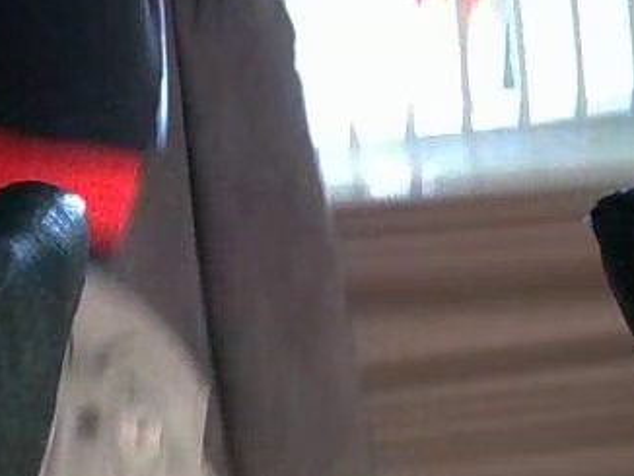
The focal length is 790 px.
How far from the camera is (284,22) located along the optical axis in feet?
3.041

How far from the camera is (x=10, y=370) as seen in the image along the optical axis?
74 mm

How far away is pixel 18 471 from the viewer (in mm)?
76

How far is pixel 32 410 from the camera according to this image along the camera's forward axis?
79mm

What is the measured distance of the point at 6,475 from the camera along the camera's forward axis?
0.074 metres

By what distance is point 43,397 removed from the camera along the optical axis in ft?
0.276
